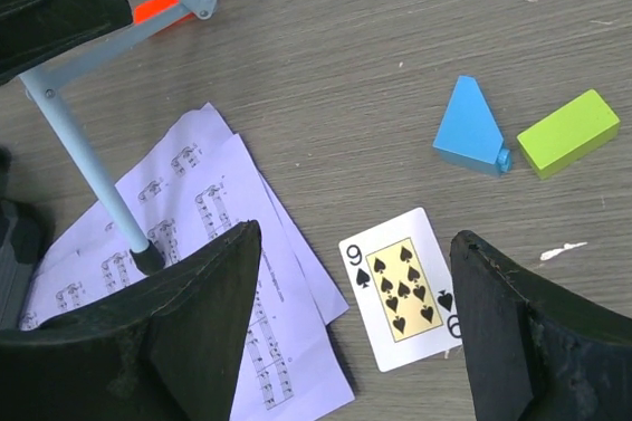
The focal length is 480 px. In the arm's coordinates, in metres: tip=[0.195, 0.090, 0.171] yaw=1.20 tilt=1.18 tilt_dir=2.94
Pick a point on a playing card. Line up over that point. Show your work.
Playing card: at (403, 287)
Going straight down, the gripper lands at: (456, 279)
Offset right in the image ≈ -0.034 m
Offset up in the image ≈ -0.005 m
Image right, in the arm's axes = (cos(yaw), sin(yaw)) = (cos(1.20), sin(1.20)) = (0.362, 0.932)
Image up, in the arm's axes = (-sin(yaw), cos(yaw)) = (-0.932, 0.362)
Move = offset right × image right + offset up × image up = -0.034 × (0.362, 0.932) + (-0.005) × (-0.932, 0.362) = (-0.008, -0.033) m
New position = tip + move = (0.195, 0.090) + (-0.008, -0.033) = (0.187, 0.057) m
Length of the move = √((-0.008)² + (-0.033)²) = 0.034 m
Lined up before moving (within 0.02 m)? 0.034 ≥ 0.02, so no
